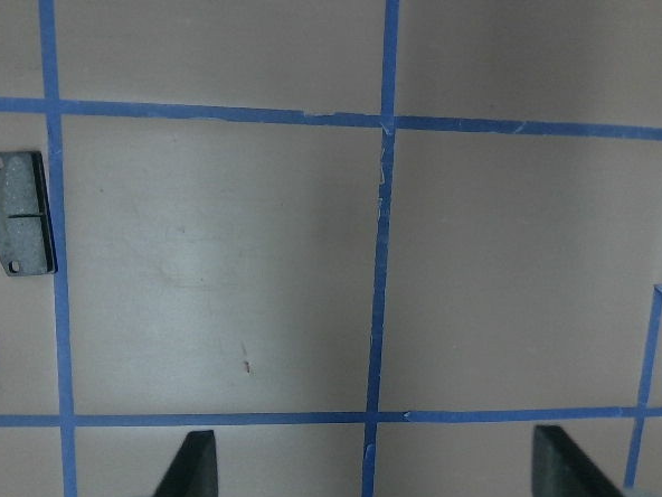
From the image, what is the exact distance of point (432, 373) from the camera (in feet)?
1.413

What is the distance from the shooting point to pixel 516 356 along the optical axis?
1.429ft

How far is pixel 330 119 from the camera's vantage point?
0.387 m

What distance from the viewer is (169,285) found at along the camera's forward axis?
39.6 centimetres

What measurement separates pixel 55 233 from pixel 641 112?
458mm

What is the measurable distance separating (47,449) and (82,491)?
0.149ft

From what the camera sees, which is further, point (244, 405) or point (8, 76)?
point (244, 405)

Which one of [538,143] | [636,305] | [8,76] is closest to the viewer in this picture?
[8,76]

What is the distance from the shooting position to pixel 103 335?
0.398 metres

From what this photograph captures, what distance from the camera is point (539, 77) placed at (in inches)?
15.64

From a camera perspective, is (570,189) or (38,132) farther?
(570,189)

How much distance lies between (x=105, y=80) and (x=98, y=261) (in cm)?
13.1

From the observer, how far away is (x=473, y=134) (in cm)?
40.0

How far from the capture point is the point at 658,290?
0.438m

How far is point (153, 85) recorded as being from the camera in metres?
0.371

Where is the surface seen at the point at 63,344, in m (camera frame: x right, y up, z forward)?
(-0.205, -0.073, 0.395)

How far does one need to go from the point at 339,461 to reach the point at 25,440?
0.824ft

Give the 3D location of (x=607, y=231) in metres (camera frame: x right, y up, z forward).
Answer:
(0.226, 0.014, 0.424)

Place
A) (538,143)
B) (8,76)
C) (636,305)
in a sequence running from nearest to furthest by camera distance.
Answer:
(8,76) < (538,143) < (636,305)

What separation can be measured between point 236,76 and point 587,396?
1.287 feet

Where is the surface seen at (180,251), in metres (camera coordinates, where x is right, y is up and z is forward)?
(-0.114, -0.002, 0.393)

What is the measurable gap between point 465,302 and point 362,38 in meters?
0.220

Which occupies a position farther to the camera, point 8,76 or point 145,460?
point 145,460
